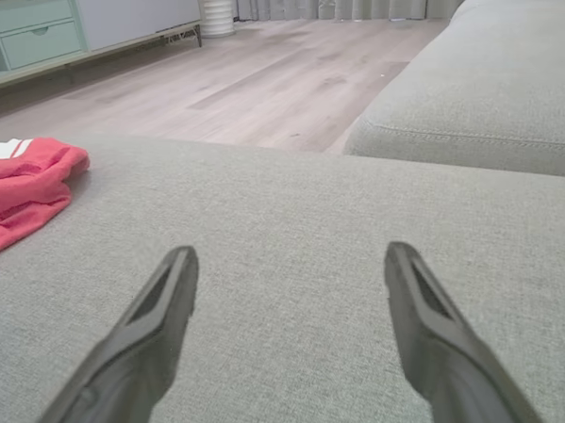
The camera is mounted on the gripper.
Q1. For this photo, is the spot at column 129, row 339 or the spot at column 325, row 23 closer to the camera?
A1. The spot at column 129, row 339, it seems.

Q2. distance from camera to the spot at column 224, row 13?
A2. It's roughly 3.41m from the lens.

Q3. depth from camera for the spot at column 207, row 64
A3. The spot at column 207, row 64 sits about 2.63m away.

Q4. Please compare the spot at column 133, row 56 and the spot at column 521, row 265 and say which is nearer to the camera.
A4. the spot at column 521, row 265

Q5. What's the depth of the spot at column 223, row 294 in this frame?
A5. Approximately 0.26m.

